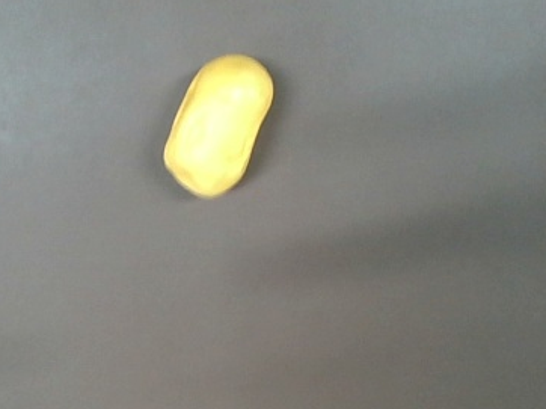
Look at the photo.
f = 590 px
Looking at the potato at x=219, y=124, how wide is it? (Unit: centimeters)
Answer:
5.5
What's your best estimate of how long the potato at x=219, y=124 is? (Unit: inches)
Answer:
3.7
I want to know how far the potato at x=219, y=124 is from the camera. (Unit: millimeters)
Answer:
379
